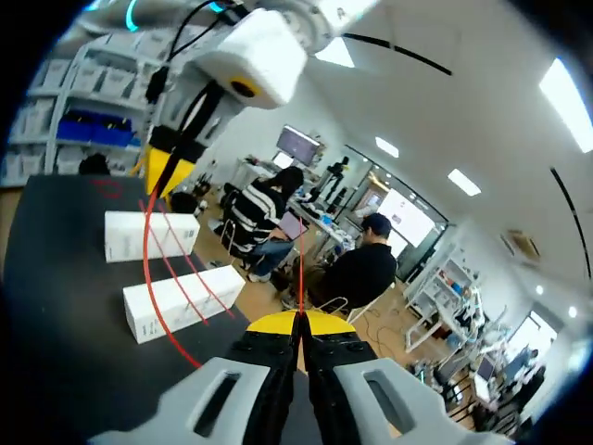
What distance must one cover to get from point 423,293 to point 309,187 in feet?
11.86

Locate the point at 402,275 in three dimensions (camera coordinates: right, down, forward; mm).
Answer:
(3016, 1452, 5143)

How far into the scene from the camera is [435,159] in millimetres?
2793

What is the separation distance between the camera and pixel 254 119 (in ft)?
9.11

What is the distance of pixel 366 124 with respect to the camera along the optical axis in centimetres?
372.7

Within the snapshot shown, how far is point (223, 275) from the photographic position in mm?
410

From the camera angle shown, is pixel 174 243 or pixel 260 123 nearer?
pixel 174 243

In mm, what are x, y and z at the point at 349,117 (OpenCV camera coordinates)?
(1117, -2530, 3904)

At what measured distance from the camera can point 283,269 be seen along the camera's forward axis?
7.354 feet

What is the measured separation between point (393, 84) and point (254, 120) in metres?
2.19

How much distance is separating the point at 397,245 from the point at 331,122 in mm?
3738

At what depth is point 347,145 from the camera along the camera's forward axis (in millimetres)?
5729

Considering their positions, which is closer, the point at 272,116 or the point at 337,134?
the point at 272,116

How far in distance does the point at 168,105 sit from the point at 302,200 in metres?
2.01

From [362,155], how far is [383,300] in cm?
426.4

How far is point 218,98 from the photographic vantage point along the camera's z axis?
141 millimetres

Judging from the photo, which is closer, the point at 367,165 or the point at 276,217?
the point at 276,217

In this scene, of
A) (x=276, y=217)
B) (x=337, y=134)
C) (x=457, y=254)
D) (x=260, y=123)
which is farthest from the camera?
(x=337, y=134)

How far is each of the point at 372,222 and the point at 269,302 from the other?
1.14 metres

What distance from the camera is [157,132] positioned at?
12.0cm

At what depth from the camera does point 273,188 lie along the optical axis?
1277 millimetres

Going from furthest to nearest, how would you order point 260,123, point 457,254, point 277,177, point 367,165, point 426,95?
1. point 367,165
2. point 457,254
3. point 260,123
4. point 426,95
5. point 277,177

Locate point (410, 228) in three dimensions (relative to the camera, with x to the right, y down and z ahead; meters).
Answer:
(1.168, 0.016, 1.852)
